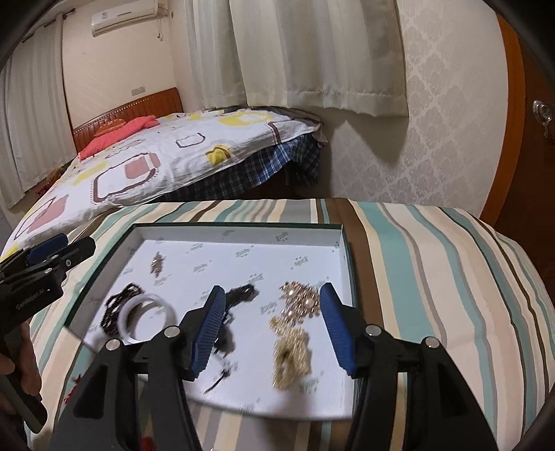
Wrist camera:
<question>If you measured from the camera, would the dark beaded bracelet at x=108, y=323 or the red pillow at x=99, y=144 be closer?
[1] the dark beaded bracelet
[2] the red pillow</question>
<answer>[1]</answer>
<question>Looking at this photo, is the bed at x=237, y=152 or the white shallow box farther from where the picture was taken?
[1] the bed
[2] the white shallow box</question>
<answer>[1]</answer>
